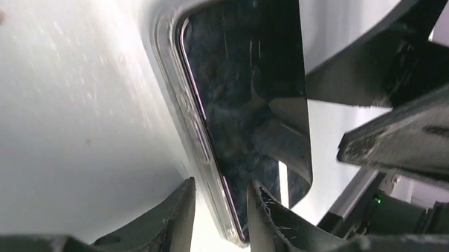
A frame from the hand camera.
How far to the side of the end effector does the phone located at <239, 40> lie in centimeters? 1.0 centimetres to the right
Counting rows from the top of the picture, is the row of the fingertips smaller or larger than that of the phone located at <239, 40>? larger
